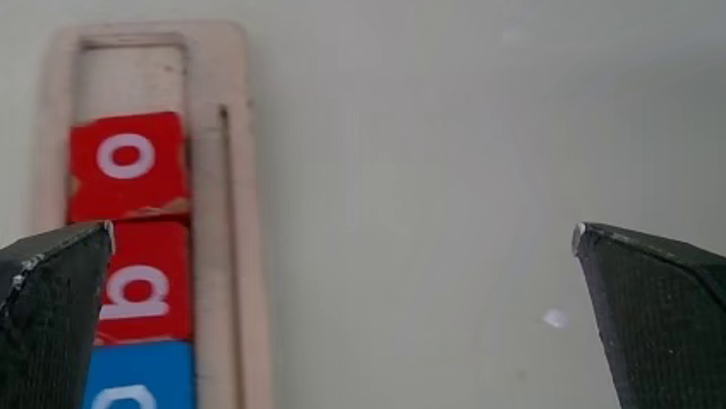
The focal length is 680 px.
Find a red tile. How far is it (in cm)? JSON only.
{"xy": [129, 176], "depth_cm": 17.6}
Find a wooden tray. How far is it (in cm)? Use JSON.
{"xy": [139, 66], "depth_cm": 20.3}
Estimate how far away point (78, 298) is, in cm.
8.7
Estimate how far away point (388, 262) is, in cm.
18.1
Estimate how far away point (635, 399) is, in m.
0.086
